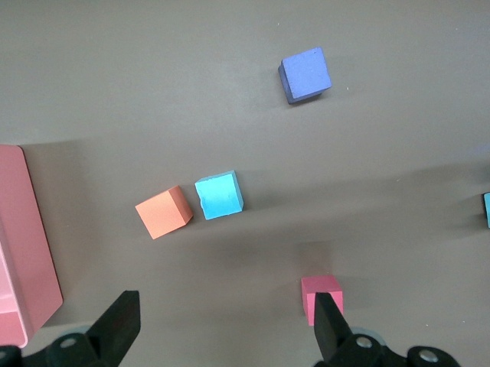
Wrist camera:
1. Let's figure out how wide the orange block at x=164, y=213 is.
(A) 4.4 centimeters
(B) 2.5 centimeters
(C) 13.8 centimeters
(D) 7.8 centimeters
(D) 7.8 centimeters
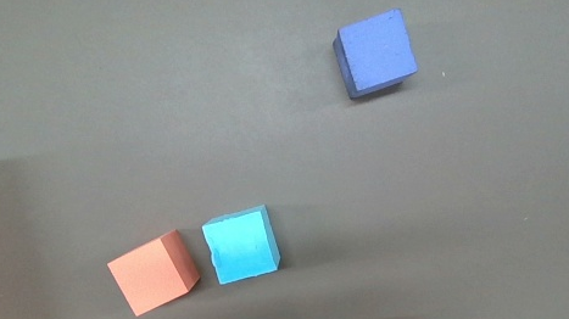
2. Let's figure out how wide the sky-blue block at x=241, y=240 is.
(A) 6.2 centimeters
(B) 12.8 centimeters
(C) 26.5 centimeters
(A) 6.2 centimeters
